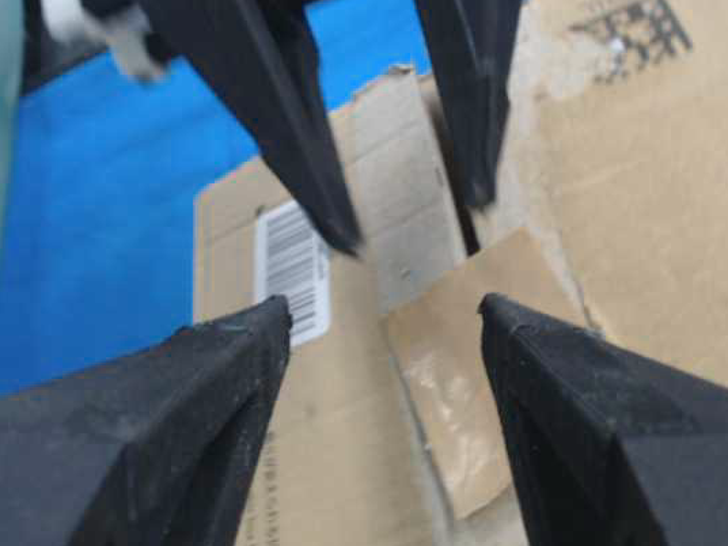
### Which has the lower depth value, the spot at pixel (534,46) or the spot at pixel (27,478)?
the spot at pixel (27,478)

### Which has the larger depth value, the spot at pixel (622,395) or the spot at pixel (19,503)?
the spot at pixel (622,395)

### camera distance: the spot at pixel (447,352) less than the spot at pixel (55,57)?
yes

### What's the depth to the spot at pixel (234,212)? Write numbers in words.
thirty-two centimetres

